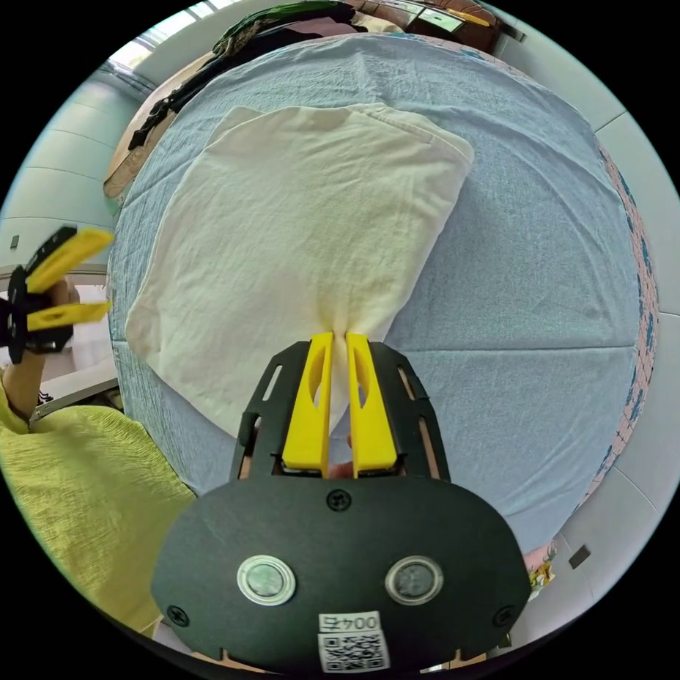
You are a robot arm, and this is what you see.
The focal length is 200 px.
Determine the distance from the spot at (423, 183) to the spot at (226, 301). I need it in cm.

Close to 19.7 centimeters.

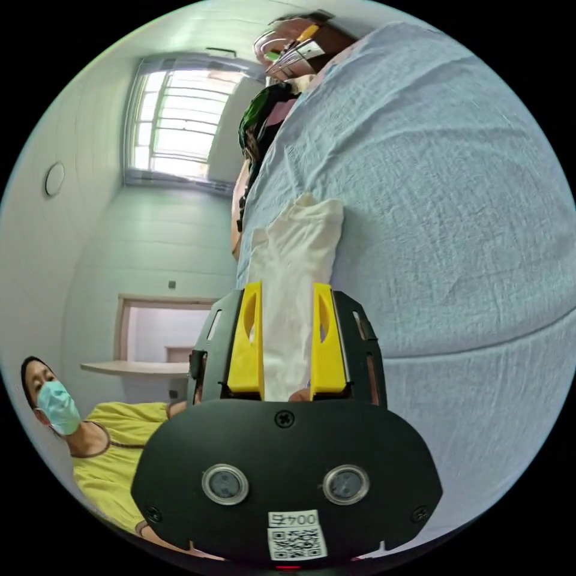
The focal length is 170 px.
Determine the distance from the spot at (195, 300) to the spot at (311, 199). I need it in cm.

Close to 220.3 centimeters.

